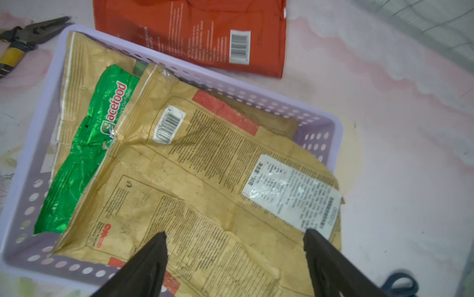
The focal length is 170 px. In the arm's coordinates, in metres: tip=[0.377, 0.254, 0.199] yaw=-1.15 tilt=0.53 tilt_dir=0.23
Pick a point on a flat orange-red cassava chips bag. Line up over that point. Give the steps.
Flat orange-red cassava chips bag: pixel (194, 30)
Spot straight below the gripper: (227, 200)
Offset right in the image ≈ -0.049 m
Offset up in the image ≈ 0.227 m
Image right, in the arm's axes = (cos(yaw), sin(yaw)) = (cos(-1.15), sin(-1.15)) = (0.408, -0.913)
Image up, in the arm's axes = (-sin(yaw), cos(yaw)) = (0.913, 0.408)
Move = offset right * image right + offset up * image up = -0.049 * (0.408, -0.913) + 0.227 * (0.913, 0.408) = (0.187, 0.137) m
Goal = tip + move = (0.377, 0.254) + (0.187, 0.137) = (0.564, 0.391) m
Distance to move = sqrt(0.187^2 + 0.137^2) = 0.232 m
Lined up to begin with (within 0.02 m)? 0.232 >= 0.02, so no
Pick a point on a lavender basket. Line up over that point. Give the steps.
Lavender basket: pixel (333, 126)
Spot straight below the gripper: (227, 200)
Offset right in the image ≈ 0.134 m
Offset up in the image ≈ 0.081 m
Image right, in the arm's axes = (cos(yaw), sin(yaw)) = (cos(-1.15), sin(-1.15)) = (0.408, -0.913)
Image up, in the arm's axes = (-sin(yaw), cos(yaw)) = (0.913, 0.408)
Move = offset right * image right + offset up * image up = 0.134 * (0.408, -0.913) + 0.081 * (0.913, 0.408) = (0.129, -0.089) m
Goal = tip + move = (0.377, 0.254) + (0.129, -0.089) = (0.506, 0.165) m
Distance to move = sqrt(0.129^2 + (-0.089)^2) = 0.157 m
Lined up to begin with (within 0.02 m)? 0.157 >= 0.02, so no
